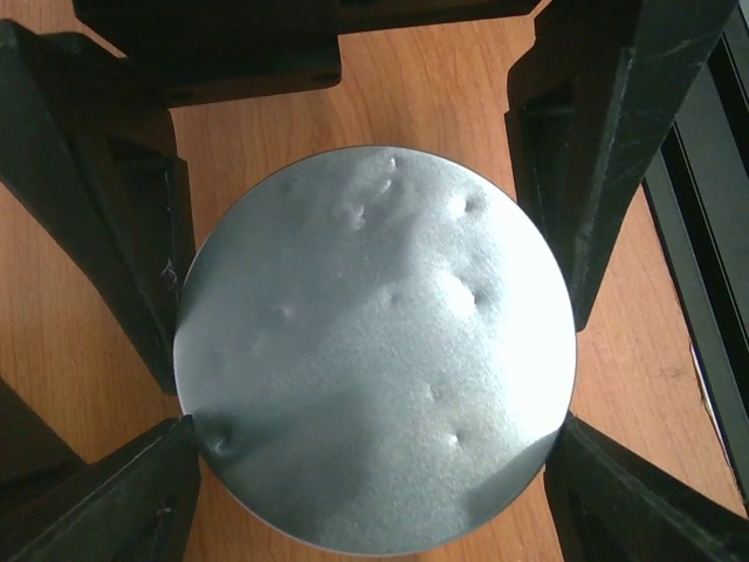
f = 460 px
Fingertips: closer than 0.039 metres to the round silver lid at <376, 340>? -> Yes.
